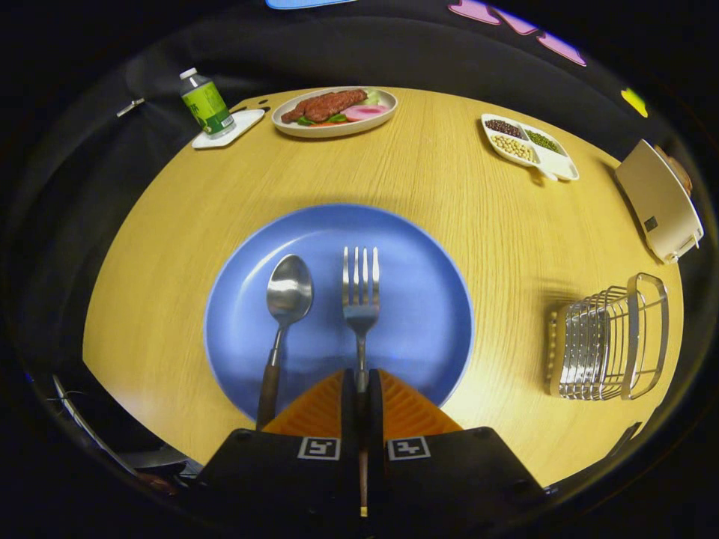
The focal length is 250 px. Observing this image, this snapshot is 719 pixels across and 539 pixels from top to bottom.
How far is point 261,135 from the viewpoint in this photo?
0.339 m

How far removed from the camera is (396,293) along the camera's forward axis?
0.189 m

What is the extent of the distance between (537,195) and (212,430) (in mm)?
470

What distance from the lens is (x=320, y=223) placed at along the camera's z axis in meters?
0.214

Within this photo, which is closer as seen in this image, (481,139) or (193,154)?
(481,139)

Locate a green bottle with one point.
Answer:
[207, 102]

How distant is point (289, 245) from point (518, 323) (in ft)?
0.713

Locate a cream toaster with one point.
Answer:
(660,201)

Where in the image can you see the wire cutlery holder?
[610,340]

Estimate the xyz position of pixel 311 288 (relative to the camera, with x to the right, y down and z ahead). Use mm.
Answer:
(-39, 17, 193)

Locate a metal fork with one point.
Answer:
(360, 292)

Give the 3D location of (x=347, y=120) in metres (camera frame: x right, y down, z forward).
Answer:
(-0.019, -0.264, 0.314)

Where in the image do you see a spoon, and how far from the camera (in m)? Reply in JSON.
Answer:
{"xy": [284, 315], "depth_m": 0.184}

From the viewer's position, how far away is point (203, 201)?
0.278 meters

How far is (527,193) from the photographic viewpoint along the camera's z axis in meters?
0.237

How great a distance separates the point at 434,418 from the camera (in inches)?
3.25

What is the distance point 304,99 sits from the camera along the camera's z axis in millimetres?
345

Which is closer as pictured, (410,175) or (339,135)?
(410,175)

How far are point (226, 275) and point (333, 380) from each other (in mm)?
133

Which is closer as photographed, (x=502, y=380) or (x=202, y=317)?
(x=502, y=380)

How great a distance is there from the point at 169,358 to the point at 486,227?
367 millimetres

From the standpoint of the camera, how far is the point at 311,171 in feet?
0.900

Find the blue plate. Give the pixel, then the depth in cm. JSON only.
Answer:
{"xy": [419, 277], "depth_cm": 19.1}
